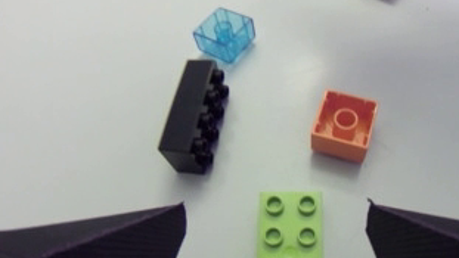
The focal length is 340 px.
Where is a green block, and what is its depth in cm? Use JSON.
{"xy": [291, 210], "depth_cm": 16.1}
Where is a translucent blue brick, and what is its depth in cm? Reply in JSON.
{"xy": [225, 33], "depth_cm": 23.2}
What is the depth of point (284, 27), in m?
0.252
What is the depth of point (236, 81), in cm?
22.9
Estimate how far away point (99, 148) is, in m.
0.212
